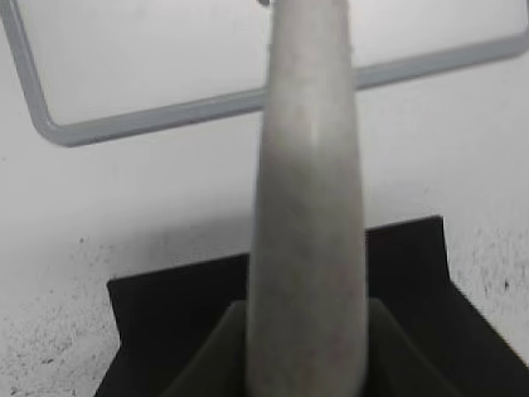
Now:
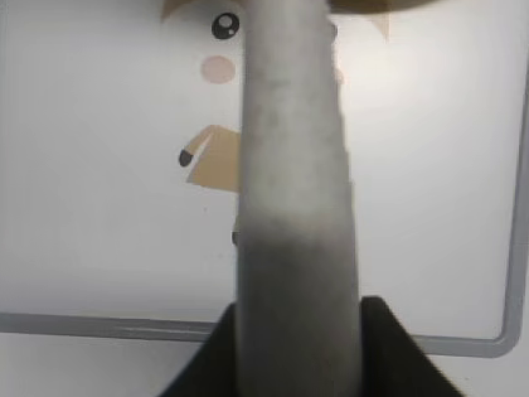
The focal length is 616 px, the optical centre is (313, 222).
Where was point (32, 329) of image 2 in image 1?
[101, 136]
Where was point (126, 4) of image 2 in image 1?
out of view
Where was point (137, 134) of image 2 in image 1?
out of view
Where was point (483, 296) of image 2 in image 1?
out of view
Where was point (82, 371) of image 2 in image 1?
[157, 165]
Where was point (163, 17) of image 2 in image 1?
out of view
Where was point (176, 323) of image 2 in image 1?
[229, 96]
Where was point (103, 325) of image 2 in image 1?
[164, 115]
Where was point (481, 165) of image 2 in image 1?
out of view
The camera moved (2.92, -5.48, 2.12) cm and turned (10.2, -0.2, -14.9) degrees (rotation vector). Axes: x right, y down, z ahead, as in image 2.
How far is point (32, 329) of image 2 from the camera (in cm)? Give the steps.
In image 1: (101, 136)
Lens distortion: small
With the camera's turn undone = (101, 136) rotated by (-10.2, 0.2, 14.9) degrees = (122, 195)
Disparity in y = 195 - 329 = -134 px
Pixels from centre = 195 - 222 = -27 px
Depth = (focal length * move down - pixels from centre * move ahead) / disparity = (616 * (-5.48) - (-27) * 2.12) / (-134) = (-3375.68 - (-57.24)) / (-134) = -3318.44 / (-134) = 24.8 cm
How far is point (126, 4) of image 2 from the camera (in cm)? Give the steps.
In image 1: out of view, so can't triangulate
Depth by eye ~ 24.2 cm
